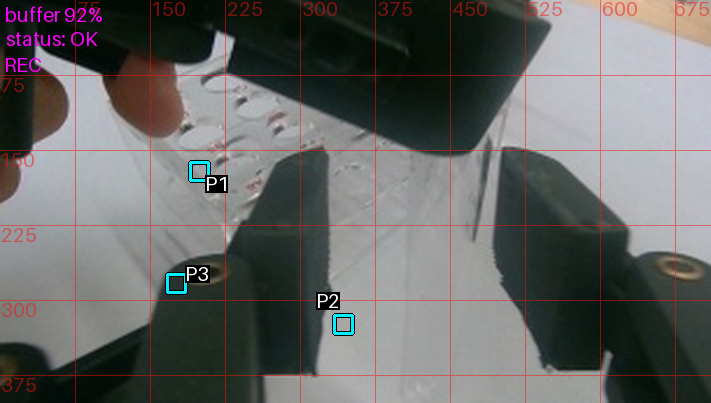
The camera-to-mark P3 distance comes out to 2.8 inches.
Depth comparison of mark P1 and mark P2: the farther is mark P2.
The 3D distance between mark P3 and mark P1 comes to 4.1 inches.
